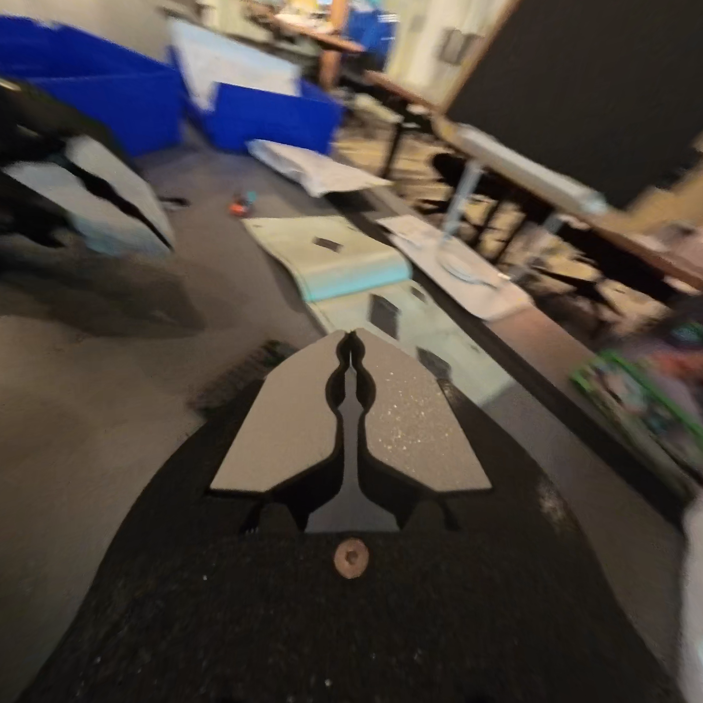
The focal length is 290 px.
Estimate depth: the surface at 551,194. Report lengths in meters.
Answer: The depth is 0.354m.
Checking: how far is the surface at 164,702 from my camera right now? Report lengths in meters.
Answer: It's about 0.036m away.
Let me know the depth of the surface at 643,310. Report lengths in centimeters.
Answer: Looks like 251.2cm.
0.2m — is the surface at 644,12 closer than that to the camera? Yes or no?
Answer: No.
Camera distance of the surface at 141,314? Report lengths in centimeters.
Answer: It's roughly 27.4cm from the lens.
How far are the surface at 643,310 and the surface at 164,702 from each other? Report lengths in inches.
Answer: They're about 139.7in apart.
